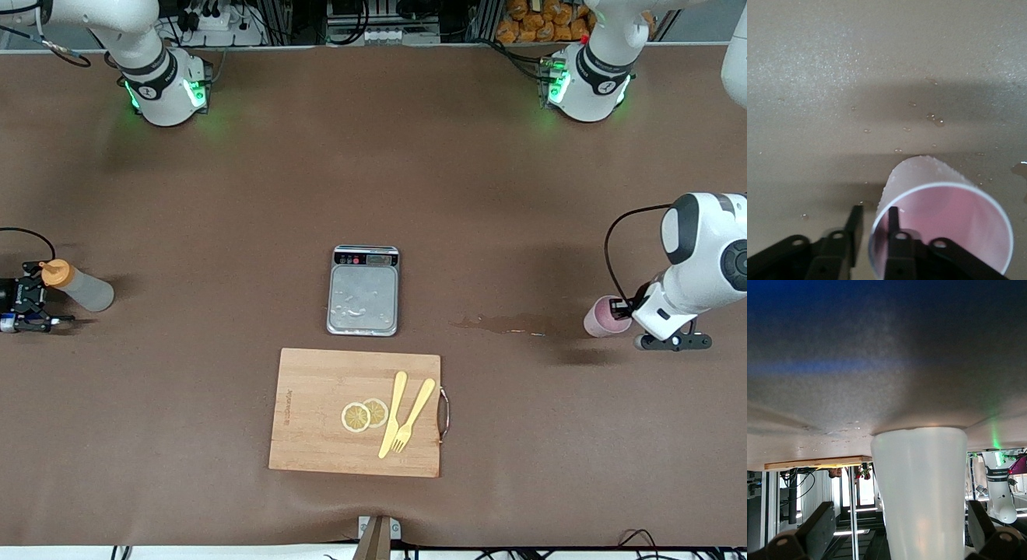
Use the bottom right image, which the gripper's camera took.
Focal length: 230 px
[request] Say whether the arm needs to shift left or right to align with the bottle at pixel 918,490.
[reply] right
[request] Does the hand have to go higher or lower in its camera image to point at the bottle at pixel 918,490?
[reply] up
